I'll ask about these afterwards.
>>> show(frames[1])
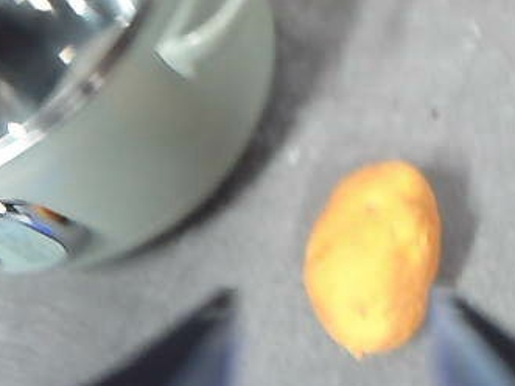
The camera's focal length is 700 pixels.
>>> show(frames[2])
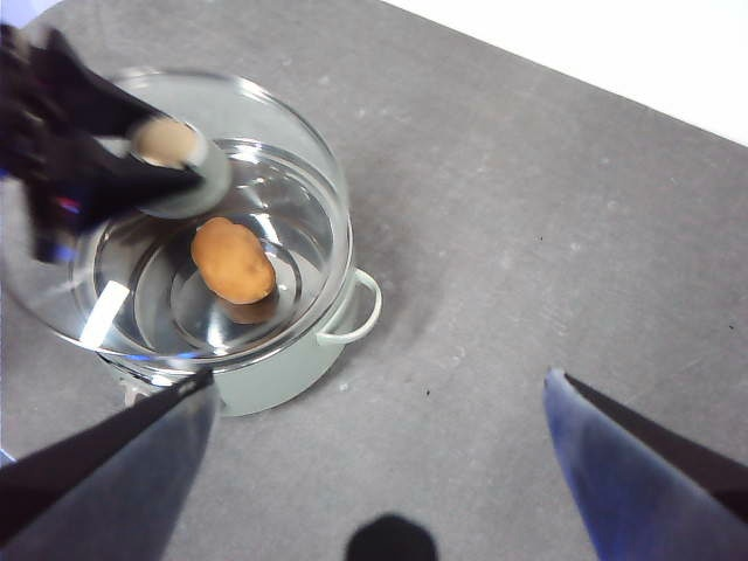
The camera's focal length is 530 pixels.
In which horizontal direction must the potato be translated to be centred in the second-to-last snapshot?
left
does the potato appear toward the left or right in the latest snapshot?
left
